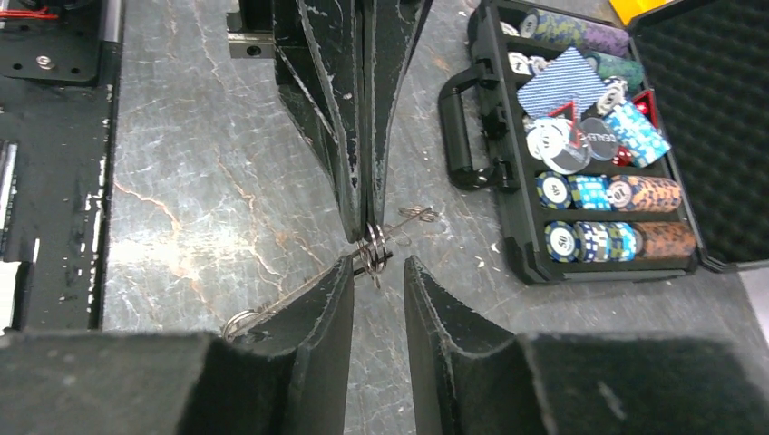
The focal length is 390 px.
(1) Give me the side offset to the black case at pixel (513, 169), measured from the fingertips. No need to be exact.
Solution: right by 5 inches
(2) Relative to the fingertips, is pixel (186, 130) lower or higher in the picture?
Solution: higher
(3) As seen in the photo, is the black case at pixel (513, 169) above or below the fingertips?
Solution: above
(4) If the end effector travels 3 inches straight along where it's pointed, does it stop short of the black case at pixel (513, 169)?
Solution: yep
